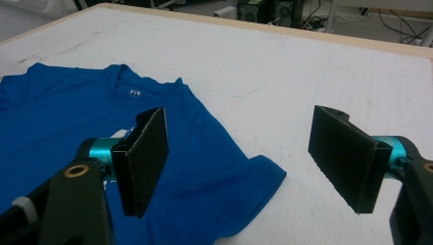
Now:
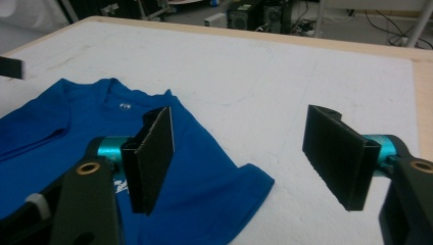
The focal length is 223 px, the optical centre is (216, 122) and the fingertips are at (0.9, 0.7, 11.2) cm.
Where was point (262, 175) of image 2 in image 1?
[273, 167]
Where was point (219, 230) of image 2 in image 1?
[227, 220]
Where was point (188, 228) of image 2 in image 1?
[196, 216]
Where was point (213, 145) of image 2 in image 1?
[224, 136]
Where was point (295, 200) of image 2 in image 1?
[306, 194]
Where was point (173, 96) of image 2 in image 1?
[184, 85]
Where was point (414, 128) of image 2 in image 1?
[431, 127]
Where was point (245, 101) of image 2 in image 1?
[257, 93]
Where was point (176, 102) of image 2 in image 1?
[187, 91]
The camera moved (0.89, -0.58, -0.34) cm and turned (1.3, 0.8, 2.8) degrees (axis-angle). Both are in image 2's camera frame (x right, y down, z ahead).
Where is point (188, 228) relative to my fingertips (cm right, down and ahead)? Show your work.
Same point in image 1: (196, 216)
Lens distortion: small
Corrected for the turn = (196, 216) rotated by (-1.3, -0.8, -2.8) degrees = (197, 223)
Shift in x = 197 - 188 = 9 px, too small to triangulate
Depth by eye ≈ 18.6 cm
Right of the camera = (x - centre x) · depth / focal length = (188 - 216) · 18.6 / 223 = -2.3 cm
Down from the camera = (y - centre y) · depth / focal length = (228 - 122) · 18.6 / 223 = 8.8 cm
Offset = (right, down, depth) - fingertips = (-2.3, 8.8, 18.6) - (0.9, 0.7, 11.2) = (-3.2, 8.1, 7.4) cm
Would the fingertips close on that exact spot? no
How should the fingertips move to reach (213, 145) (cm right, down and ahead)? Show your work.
Same point in image 1: (224, 136)
Lens distortion: small
Corrected for the turn = (224, 136) rotated by (-1.3, -0.8, -2.8) degrees = (222, 141)
Shift in x = 222 - 213 = 9 px, too small to triangulate
Depth by eye ≈ 24.3 cm
Right of the camera = (x - centre x) · depth / focal length = (213 - 216) · 24.3 / 223 = -0.3 cm
Down from the camera = (y - centre y) · depth / focal length = (145 - 122) · 24.3 / 223 = 2.5 cm
Offset = (right, down, depth) - fingertips = (-0.3, 2.5, 24.3) - (0.9, 0.7, 11.2) = (-1.2, 1.8, 13.1) cm
Would the fingertips close on that exact spot? no
